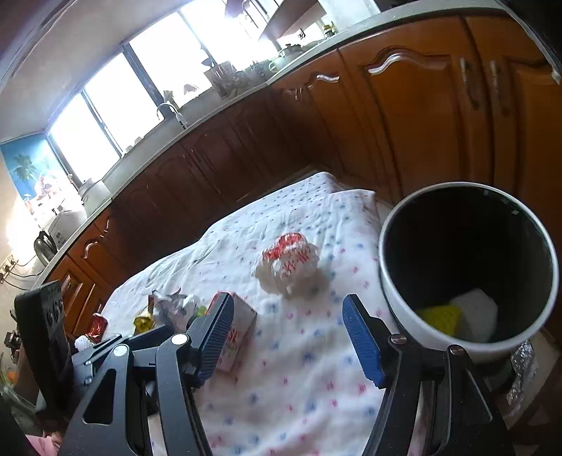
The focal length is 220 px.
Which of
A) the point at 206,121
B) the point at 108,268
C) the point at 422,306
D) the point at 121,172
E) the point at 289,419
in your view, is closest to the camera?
the point at 289,419

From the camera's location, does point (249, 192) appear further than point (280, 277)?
Yes

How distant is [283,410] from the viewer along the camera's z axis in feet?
0.483

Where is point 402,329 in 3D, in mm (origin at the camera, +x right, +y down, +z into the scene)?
(96, 74, 150)

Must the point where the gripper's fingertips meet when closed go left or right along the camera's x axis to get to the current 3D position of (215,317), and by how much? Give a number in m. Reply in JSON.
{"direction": "left", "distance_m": 0.033}

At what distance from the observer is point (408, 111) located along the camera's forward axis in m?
0.435

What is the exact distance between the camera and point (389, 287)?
15.4 centimetres

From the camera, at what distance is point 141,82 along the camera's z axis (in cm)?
132.9

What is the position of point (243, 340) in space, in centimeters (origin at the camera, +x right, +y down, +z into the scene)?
(-4.7, 11.3, 22.3)

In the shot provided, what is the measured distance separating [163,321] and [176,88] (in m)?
2.108

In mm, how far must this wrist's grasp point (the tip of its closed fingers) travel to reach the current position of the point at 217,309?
47

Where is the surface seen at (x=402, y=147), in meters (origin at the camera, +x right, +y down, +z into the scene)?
(0.370, -0.295, 0.570)

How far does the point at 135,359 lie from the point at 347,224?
0.877ft

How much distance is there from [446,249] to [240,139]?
141.4 cm

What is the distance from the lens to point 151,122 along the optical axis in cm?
157.0

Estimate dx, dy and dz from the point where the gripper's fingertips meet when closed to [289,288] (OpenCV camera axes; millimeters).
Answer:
(4, 18, 115)

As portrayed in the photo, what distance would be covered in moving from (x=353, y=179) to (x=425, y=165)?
0.575 meters

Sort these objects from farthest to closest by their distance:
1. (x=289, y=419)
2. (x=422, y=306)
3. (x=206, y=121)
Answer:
(x=206, y=121)
(x=422, y=306)
(x=289, y=419)

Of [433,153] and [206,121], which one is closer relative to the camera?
[433,153]

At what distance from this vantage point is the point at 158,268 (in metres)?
0.490

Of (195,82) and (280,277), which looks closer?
(280,277)

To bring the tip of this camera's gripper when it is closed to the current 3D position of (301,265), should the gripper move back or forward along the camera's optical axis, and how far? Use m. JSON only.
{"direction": "forward", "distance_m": 0.085}

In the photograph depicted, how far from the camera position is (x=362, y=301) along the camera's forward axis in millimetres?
186

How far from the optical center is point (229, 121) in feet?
4.141

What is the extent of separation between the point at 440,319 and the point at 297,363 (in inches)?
6.50

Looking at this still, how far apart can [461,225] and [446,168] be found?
1.156 feet

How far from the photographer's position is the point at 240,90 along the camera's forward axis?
4.739 feet
